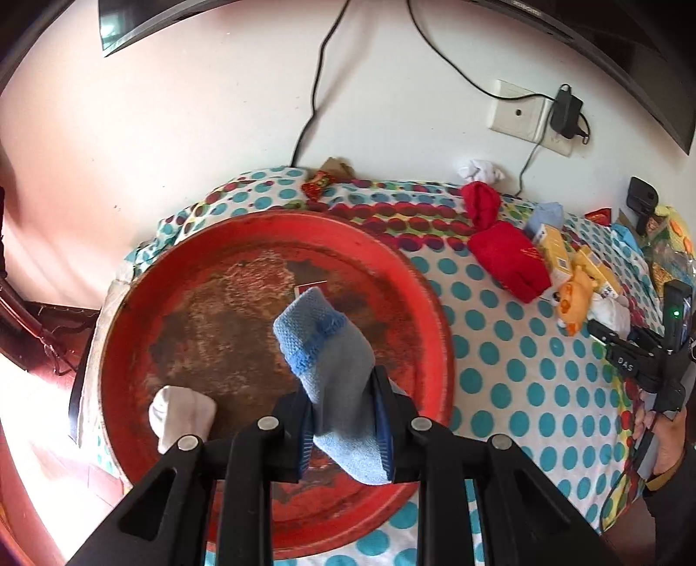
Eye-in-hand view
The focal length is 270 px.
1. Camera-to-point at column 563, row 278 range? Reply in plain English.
It's roughly 226mm from the lens.
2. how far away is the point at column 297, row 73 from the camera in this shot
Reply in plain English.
It's 256mm away.
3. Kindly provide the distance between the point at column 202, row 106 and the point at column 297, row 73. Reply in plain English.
I'd say 154mm.
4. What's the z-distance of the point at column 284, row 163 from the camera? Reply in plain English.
It's about 378mm away.
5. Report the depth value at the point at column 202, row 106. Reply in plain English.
282mm from the camera.
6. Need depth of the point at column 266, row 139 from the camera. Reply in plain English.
About 340mm.
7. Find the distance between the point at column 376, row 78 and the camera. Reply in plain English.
Roughly 260mm from the viewpoint.
